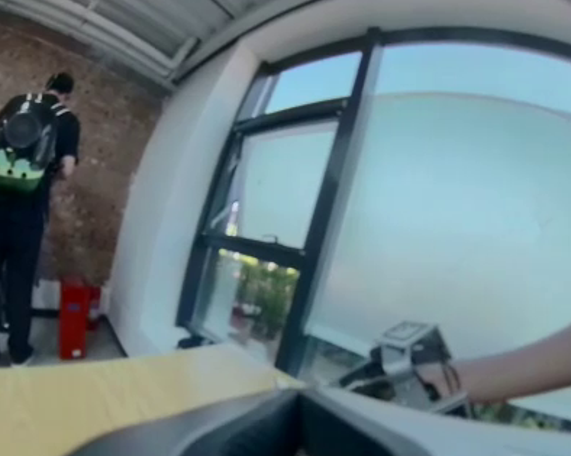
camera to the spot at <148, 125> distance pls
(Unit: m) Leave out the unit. 2.23
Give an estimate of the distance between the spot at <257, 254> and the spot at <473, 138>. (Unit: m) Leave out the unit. 1.22
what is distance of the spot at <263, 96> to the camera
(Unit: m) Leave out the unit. 1.83
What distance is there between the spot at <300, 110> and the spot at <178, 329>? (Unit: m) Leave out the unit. 1.69
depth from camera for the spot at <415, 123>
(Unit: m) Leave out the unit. 0.98
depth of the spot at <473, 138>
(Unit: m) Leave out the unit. 0.80
